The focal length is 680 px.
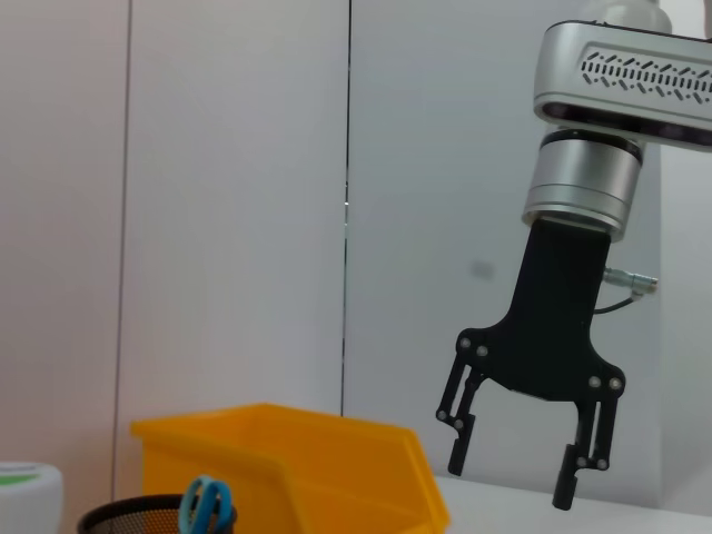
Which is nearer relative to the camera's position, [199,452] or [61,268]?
[199,452]

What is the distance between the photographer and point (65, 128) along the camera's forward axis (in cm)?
55.4

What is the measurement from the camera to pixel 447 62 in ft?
2.95

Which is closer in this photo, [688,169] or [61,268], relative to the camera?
[61,268]

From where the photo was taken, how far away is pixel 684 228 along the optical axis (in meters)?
2.15

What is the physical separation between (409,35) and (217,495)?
72.6 centimetres

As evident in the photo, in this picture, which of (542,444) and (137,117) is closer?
(137,117)

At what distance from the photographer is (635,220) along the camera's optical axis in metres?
0.79

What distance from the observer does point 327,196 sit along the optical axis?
91.5 centimetres

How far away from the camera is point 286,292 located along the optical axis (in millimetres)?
821

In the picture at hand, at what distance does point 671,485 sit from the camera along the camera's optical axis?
2.18 metres

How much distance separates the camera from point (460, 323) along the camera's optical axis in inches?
34.03

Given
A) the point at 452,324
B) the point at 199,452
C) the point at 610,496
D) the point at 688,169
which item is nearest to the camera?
the point at 199,452

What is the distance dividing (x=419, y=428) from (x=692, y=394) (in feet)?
5.29

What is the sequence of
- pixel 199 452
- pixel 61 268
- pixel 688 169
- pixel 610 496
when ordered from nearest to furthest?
pixel 199 452 < pixel 61 268 < pixel 610 496 < pixel 688 169

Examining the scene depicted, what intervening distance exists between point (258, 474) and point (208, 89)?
1.385 feet

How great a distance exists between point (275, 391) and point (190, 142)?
30.4 centimetres

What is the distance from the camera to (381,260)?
0.93 metres

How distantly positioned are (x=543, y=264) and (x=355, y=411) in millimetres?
621

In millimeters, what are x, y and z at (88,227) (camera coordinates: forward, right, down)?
(569, -217, -36)

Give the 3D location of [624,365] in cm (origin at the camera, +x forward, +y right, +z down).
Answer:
(77.3, 31.1, 10.8)

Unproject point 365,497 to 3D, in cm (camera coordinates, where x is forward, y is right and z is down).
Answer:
(54.1, 1.3, 18.1)

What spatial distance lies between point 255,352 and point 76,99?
330mm
